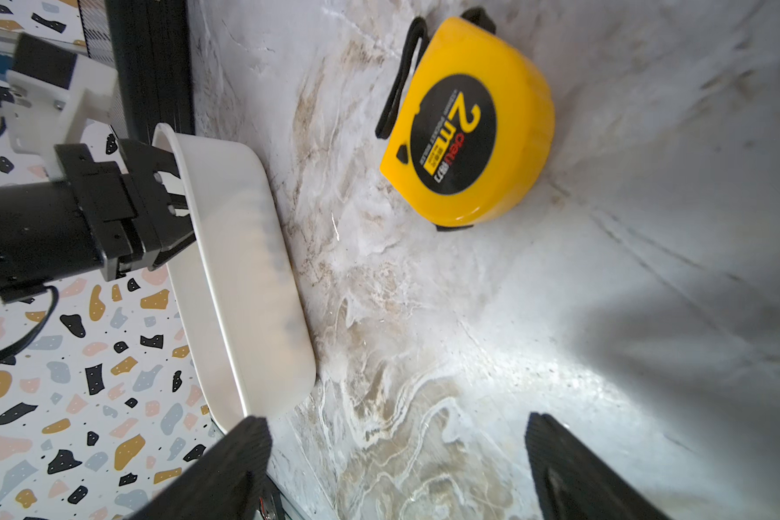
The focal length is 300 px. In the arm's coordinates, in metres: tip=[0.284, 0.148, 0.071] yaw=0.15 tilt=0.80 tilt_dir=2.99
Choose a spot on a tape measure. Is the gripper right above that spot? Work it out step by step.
Tape measure: at (471, 132)
Where the gripper would land: (490, 358)
Error right in the picture ~ 0.002 m
Error up in the picture ~ 0.087 m
Picture right, in the arm's axes = (cos(yaw), sin(yaw)) = (cos(0.15), sin(0.15)) = (0.989, 0.149)
Picture up, in the arm's axes = (-sin(yaw), cos(yaw)) = (-0.149, 0.989)
Move = error right * picture right + error up * picture up = 0.002 * (0.989, 0.149) + 0.087 * (-0.149, 0.989) = (-0.011, 0.086) m
Target = tip + move = (0.284, 0.148) + (-0.011, 0.086) = (0.273, 0.234) m
Length of the move = sqrt((-0.011)**2 + 0.086**2) = 0.087 m
Lined up (within 0.02 m)? 0.087 >= 0.02, so no
